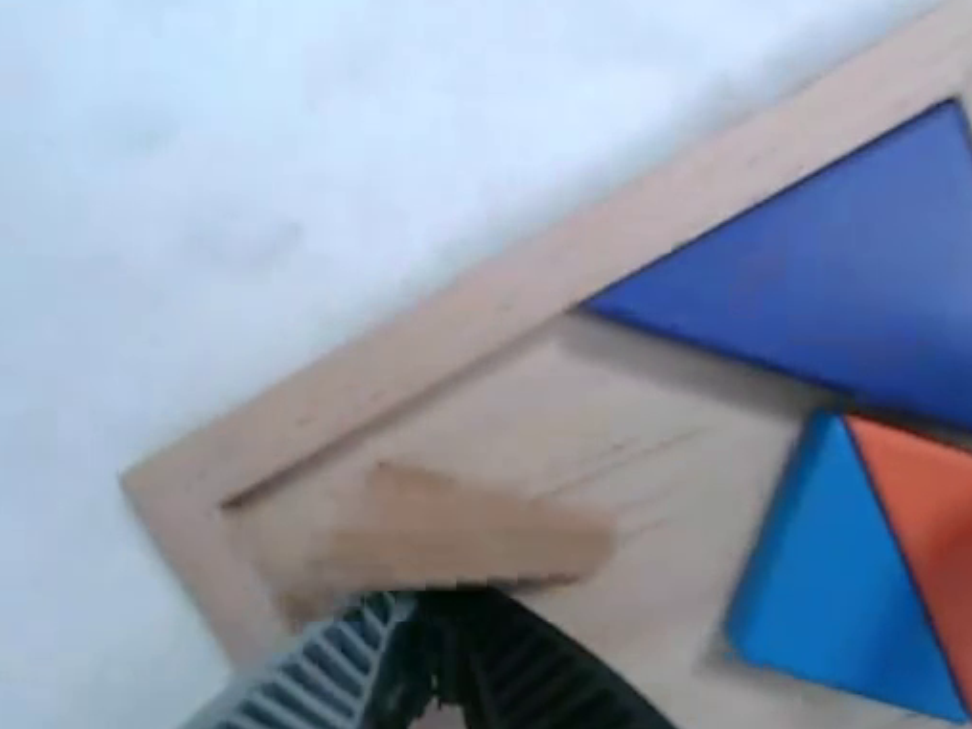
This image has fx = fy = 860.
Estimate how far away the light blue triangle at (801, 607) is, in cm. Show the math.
Actual span ≈ 2.3 cm
Opposite edges: (727, 639), (903, 564)
Apparent span = √((903 − 727)² + (639 − 564)²) = 191 px
Distance = focal length × actual span ÷ apparent span = 860 × 2.3 ÷ 191 = 10.4 cm
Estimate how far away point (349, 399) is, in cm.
10.6
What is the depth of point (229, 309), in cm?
11.0
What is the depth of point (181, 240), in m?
0.108
